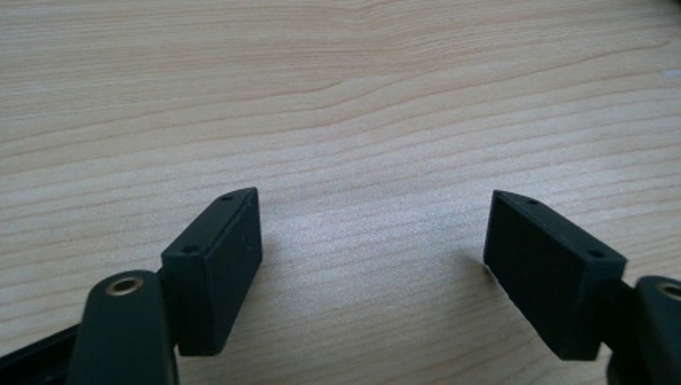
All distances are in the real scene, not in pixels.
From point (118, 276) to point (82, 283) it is 2 inches.
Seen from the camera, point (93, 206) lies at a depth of 5 inches.
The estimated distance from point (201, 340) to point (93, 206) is 3 inches.
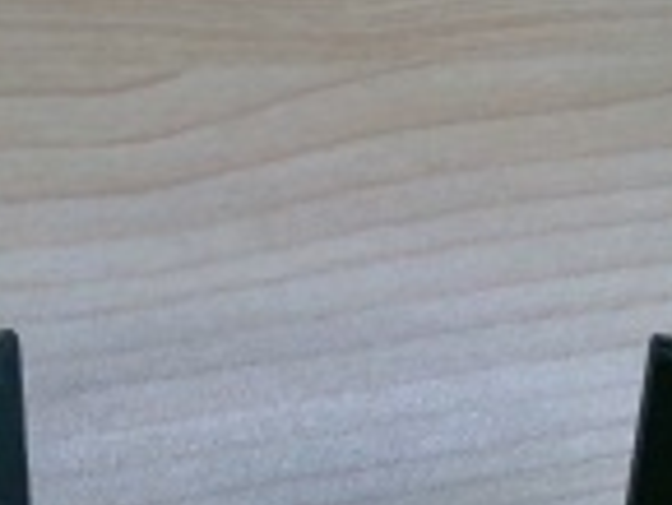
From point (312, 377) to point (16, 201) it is 2 inches.
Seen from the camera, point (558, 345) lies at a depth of 6 inches.
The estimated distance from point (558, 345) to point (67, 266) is 3 inches.
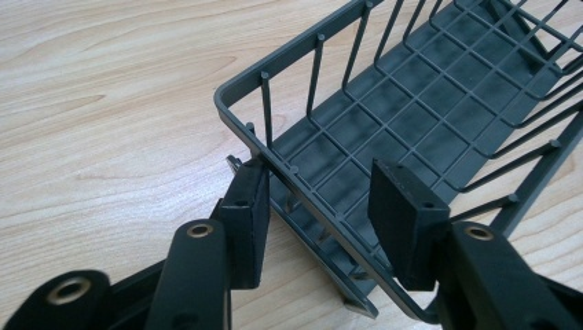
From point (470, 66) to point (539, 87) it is 2 inches.
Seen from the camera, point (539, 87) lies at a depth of 8 inches.
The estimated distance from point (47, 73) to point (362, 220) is 10 inches.
